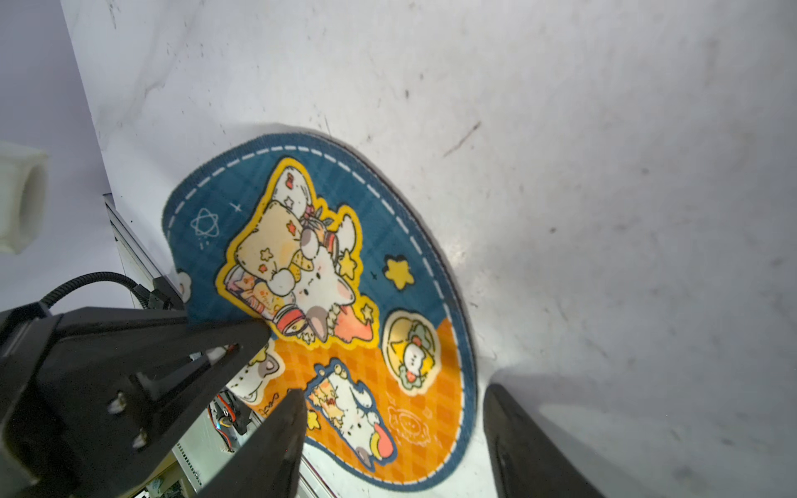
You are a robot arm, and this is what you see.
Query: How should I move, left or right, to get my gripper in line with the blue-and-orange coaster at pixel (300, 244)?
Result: left
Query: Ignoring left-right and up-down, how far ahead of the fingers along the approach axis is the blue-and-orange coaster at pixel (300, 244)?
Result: 5.0 centimetres
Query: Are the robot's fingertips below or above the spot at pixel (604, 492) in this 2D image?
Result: above
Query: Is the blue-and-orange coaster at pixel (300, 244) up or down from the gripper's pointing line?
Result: up
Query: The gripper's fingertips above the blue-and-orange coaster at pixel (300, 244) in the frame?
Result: no
